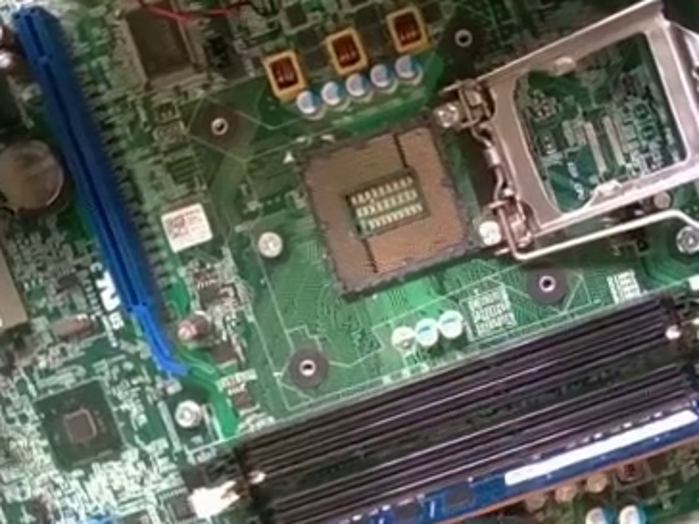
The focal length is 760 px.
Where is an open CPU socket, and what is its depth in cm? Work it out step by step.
Position in the image: (383, 204)
Endpoints: (363, 141), (409, 273)
Size in pixels = √((409 − 363)² + (273 − 141)²) = 140 px
Actual size ≈ 4.0 cm
Distance = focal length × actual size / size in pixels = 760 × 4.0 / 140 = 21.7 cm
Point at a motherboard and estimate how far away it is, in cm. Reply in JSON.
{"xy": [304, 344], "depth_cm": 22.6}
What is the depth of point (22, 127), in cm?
22.0
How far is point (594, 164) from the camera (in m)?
0.221
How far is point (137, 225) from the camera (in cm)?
22.4
